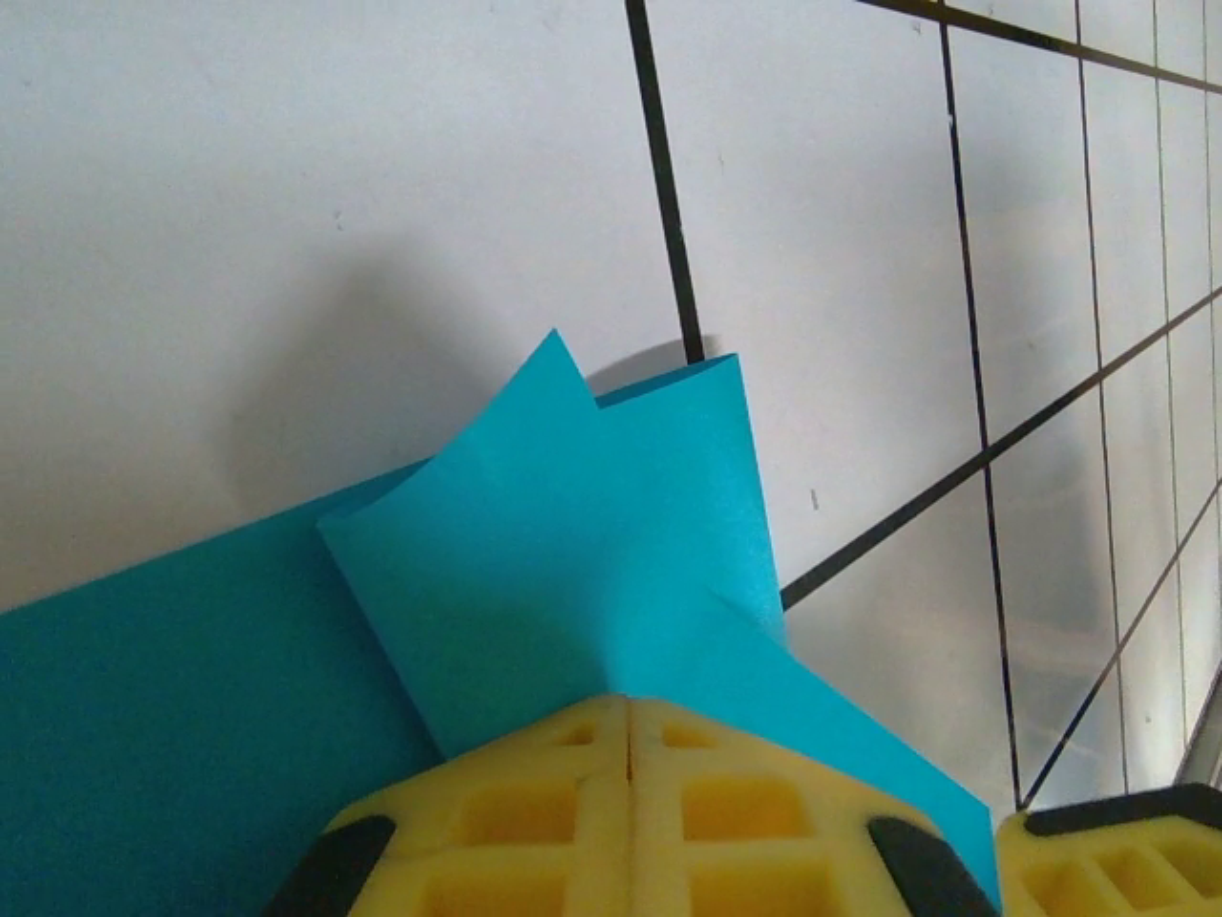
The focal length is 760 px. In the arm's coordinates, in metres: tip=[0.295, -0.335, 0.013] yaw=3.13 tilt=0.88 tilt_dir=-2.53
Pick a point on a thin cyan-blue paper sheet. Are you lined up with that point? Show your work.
Thin cyan-blue paper sheet: pixel (531, 568)
Going straight down, the gripper lands at: (594, 729)
Error right in the picture ≈ -0.013 m
Error up in the picture ≈ 0.023 m
Picture right, in the arm's axes = (cos(yaw), sin(yaw)) = (cos(3.13), sin(3.13)) = (-1.000, 0.012)
Picture up, in the arm's axes = (-sin(yaw), cos(yaw)) = (-0.012, -1.000)
Move = error right * picture right + error up * picture up = -0.013 * (-1.000, 0.012) + 0.023 * (-0.012, -1.000) = (0.013, -0.023) m
Target = tip + move = (0.295, -0.335) + (0.013, -0.023) = (0.308, -0.358) m
Distance to move = sqrt(0.013^2 + (-0.023)^2) = 0.026 m
Lined up (within 0.02 m)? 0.026 >= 0.02, so no
